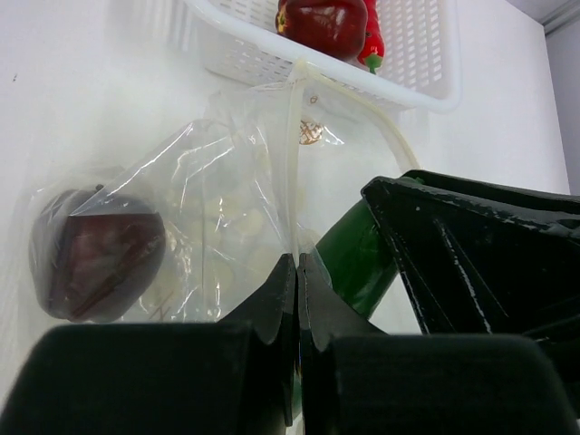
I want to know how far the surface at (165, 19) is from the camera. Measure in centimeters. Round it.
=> Somewhere near 32 centimeters.
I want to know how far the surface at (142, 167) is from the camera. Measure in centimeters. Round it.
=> Somewhere near 28 centimeters.
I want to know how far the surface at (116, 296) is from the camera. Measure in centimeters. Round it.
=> Somewhere near 24 centimeters.
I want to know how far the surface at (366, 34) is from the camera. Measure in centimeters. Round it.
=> Somewhere near 39 centimeters.
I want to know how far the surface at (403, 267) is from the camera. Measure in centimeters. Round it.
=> Somewhere near 15 centimeters.
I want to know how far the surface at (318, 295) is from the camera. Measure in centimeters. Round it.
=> Somewhere near 10 centimeters.
